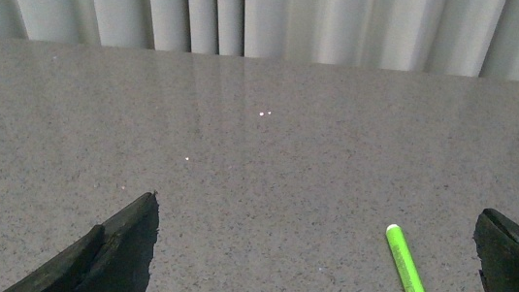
Q1. To center the green marker on the gripper's axis, what sideways and vertical motion is required, in centimeters? Format: JSON Count right and down as positive.
A1. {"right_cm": 10.1, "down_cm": 20.4}

Q2. how far in front of the tool tip is the green marker, along the approach
Measure in centimeters. Format: JSON
A2. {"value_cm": 12.7}

